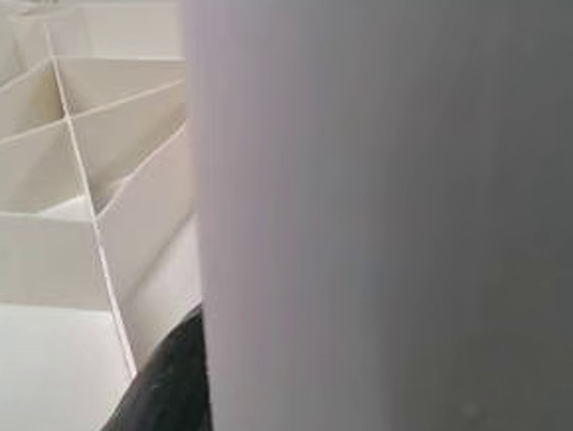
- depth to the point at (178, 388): 0.067 metres
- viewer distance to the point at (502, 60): 0.045 metres
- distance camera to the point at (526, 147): 0.047 metres
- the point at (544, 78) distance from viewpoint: 0.045 metres
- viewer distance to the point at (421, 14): 0.045 metres
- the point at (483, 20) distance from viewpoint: 0.044 metres
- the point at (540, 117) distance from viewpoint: 0.046 metres
